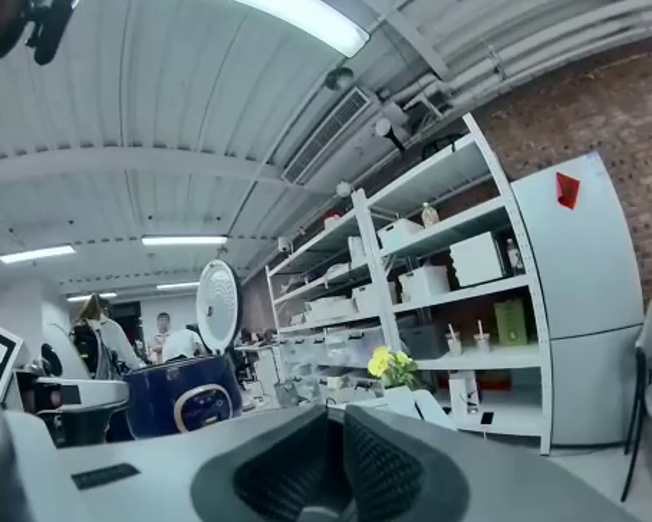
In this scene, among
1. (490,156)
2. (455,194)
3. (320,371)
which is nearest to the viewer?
(490,156)

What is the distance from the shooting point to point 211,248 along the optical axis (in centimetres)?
417.3

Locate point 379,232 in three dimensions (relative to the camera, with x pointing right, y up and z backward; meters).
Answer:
(0.400, 0.220, -1.607)

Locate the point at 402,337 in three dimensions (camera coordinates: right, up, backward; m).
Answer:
(0.554, -0.536, -1.430)

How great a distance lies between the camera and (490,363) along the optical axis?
91.0 cm

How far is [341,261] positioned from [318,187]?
3.109 ft

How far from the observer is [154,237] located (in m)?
2.496

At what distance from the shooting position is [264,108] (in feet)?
5.766

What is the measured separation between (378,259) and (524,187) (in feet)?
3.391

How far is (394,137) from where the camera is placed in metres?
1.665

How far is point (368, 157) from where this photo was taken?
2.192 metres

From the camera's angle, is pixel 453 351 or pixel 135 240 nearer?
pixel 453 351

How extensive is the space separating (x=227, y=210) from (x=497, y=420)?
375.8 centimetres

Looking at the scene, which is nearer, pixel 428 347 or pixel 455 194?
pixel 428 347

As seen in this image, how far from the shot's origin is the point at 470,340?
56.12 inches

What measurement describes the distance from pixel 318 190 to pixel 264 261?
8.379 feet

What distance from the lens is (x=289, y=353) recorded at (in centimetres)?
262.6

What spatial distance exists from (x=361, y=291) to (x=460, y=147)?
1253mm

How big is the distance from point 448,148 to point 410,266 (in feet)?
3.575

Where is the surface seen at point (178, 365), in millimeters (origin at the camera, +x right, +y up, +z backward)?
(-299, -197, -354)

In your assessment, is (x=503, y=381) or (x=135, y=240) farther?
(x=135, y=240)

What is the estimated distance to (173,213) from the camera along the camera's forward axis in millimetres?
2768

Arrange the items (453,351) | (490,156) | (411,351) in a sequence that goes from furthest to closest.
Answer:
(411,351)
(453,351)
(490,156)
